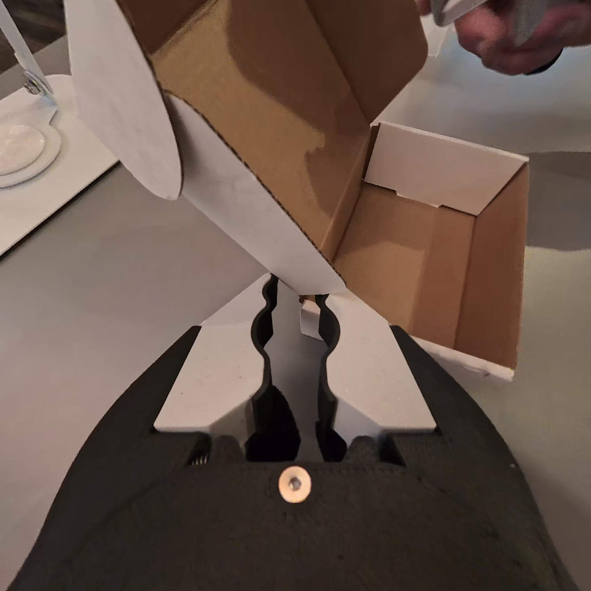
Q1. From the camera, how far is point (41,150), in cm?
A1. 24.4 cm.

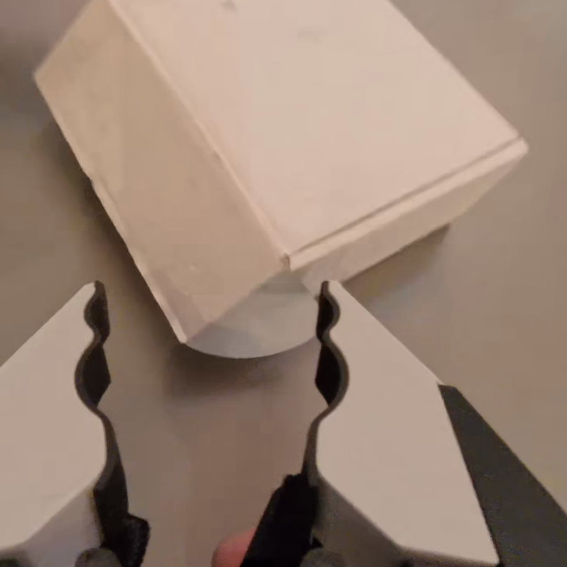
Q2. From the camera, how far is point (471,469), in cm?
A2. 7.6 cm.

